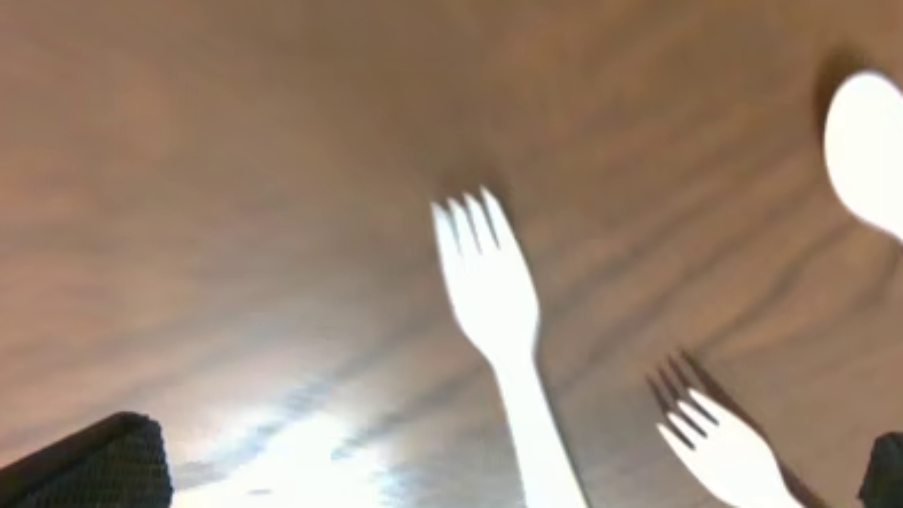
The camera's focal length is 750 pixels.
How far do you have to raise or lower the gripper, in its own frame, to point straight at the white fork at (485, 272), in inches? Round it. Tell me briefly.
It's 2 inches down in the gripper's frame.
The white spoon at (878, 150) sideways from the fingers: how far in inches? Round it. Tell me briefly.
5 inches to the right or so.
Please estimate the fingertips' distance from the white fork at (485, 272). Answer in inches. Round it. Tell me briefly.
The white fork at (485, 272) is 6 inches away.
